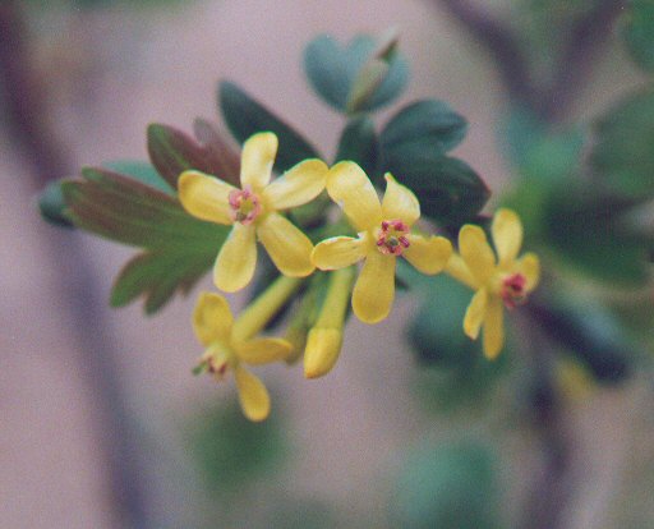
Q: Need depth of the flower cluster at (x=332, y=258) from the camera. Answer in centimeters. No need to be exact.
A: 11 centimeters.
Q: Need depth of the flower petal at (x=374, y=288) from the camera. Answer in centimeters. No need to be exact.
A: 11 centimeters.
Q: Need depth of pixel (x=448, y=326) from the camera. Answer in centimeters. No need to be exact.
A: 16 centimeters.
